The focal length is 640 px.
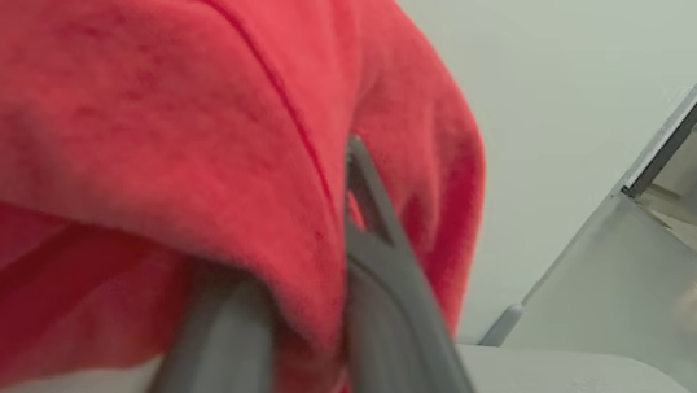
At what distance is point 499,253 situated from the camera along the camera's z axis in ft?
3.723

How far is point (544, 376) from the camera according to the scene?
760 mm

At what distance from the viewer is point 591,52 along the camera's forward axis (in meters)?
0.921

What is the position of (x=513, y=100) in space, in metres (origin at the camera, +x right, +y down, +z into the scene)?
(0.231, -0.136, 0.911)

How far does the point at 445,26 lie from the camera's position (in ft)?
2.500

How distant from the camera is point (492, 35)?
32.03 inches

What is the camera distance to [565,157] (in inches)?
41.42

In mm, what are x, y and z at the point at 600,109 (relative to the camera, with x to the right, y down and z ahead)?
(387, -136, 1013)

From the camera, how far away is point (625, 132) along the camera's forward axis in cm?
108.4

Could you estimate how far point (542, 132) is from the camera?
3.232 feet

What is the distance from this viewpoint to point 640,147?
1128 millimetres
